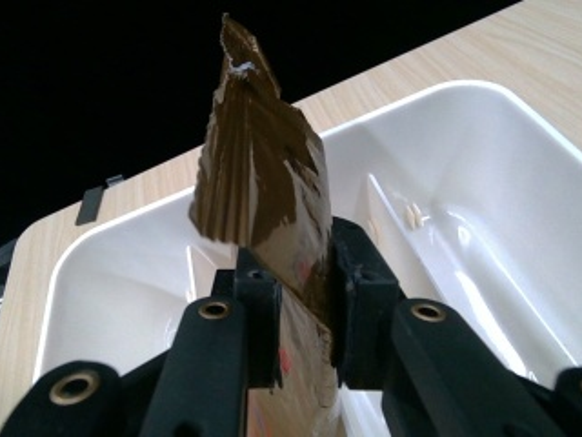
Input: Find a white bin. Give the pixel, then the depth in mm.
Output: (511, 182), 201 millimetres
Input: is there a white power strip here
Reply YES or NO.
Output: NO
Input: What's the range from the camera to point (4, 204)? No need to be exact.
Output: The depth is 1074 millimetres.
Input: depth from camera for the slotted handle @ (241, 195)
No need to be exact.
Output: I can't see the slotted handle here.
